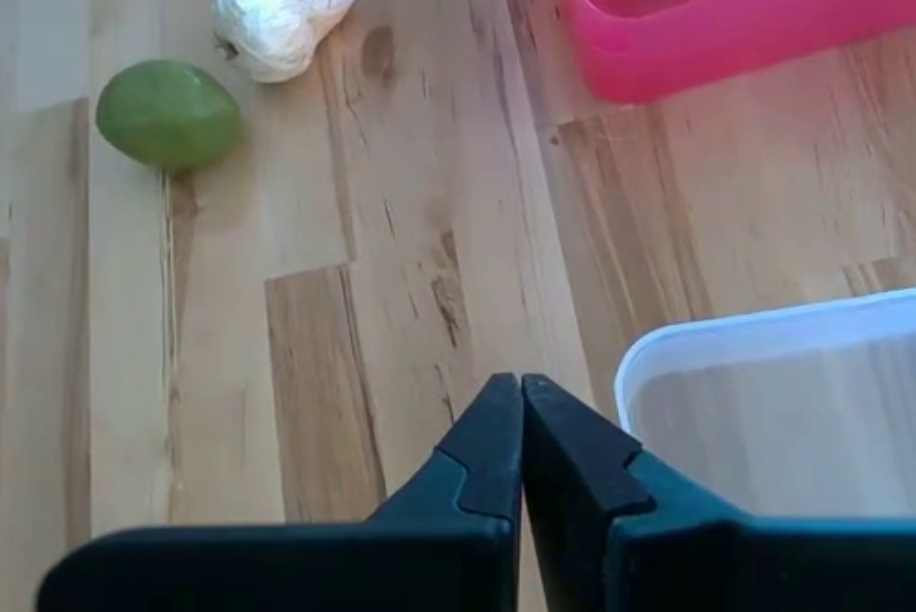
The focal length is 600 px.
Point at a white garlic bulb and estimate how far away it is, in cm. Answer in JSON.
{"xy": [274, 19], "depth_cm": 25.4}
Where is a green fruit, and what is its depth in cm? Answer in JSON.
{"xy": [169, 113], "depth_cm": 25.0}
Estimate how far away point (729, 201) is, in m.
0.244
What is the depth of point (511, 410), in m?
0.087
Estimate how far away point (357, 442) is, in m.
0.244
